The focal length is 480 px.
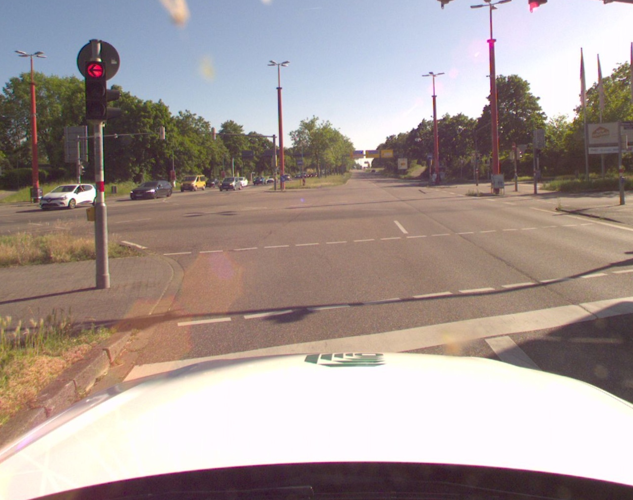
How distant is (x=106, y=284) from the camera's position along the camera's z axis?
7167 millimetres

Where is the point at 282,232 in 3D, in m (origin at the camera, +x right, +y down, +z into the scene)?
(-0.86, -0.51, 13.02)

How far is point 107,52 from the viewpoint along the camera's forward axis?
6758mm

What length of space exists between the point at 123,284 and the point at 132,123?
61.9m

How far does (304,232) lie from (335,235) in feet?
3.60

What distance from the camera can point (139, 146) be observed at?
62832 millimetres

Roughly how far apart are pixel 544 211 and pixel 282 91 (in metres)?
34.9

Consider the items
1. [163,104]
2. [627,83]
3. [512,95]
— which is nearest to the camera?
[627,83]

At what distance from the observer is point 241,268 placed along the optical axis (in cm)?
828

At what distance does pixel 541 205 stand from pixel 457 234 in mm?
10011

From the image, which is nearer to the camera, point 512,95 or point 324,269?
point 324,269

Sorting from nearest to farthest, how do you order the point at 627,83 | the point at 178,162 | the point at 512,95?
the point at 627,83 < the point at 512,95 < the point at 178,162

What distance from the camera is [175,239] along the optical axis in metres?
12.2

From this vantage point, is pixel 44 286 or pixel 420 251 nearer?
pixel 44 286

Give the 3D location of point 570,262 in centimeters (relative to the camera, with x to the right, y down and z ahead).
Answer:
(426, 19, 799)

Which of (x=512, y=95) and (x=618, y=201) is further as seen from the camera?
(x=512, y=95)

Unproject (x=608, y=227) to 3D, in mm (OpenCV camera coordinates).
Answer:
(7856, -610, 12589)

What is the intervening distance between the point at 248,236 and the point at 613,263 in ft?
26.6

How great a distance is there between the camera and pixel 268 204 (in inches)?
974

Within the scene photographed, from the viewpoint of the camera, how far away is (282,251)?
32.9ft

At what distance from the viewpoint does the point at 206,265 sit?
8.69 meters

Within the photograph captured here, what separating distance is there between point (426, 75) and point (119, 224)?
44.7m

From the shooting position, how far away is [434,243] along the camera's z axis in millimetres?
10504
